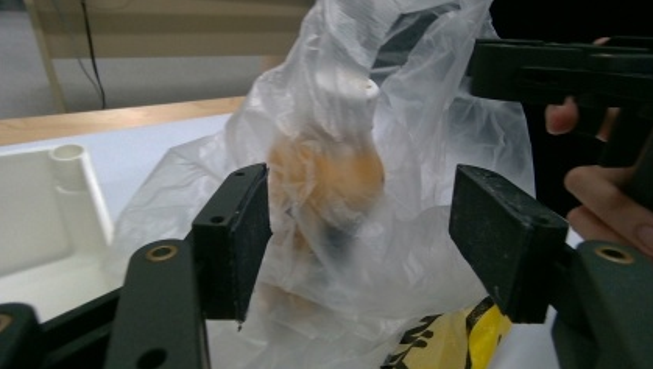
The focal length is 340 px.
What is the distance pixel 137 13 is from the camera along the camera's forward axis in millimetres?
1235

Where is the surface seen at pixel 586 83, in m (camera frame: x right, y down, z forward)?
(0.117, -0.046, 0.151)

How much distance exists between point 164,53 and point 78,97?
390mm

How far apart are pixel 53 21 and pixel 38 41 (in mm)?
93

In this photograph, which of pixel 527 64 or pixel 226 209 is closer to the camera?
pixel 226 209

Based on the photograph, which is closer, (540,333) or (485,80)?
(485,80)

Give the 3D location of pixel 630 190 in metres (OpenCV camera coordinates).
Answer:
(0.170, 0.003, 0.187)

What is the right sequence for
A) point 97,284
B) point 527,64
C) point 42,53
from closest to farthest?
point 527,64, point 97,284, point 42,53

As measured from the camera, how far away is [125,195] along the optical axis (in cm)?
29.3

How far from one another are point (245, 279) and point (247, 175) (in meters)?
0.031

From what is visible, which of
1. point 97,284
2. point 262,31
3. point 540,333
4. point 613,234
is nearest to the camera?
point 613,234

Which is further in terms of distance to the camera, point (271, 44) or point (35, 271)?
point (271, 44)

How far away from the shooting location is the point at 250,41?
156.7cm

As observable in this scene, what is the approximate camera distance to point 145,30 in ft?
4.193

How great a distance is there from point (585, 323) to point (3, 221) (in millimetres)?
287

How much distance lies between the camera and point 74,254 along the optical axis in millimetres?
237

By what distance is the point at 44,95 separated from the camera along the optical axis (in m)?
1.510

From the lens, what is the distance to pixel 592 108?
17.5cm

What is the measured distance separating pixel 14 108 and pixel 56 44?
1.473ft

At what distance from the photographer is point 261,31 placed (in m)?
1.579

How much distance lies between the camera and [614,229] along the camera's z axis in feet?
0.626

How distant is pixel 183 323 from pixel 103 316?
0.083 ft

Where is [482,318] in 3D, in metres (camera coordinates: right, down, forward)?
(0.108, 0.093, 0.233)
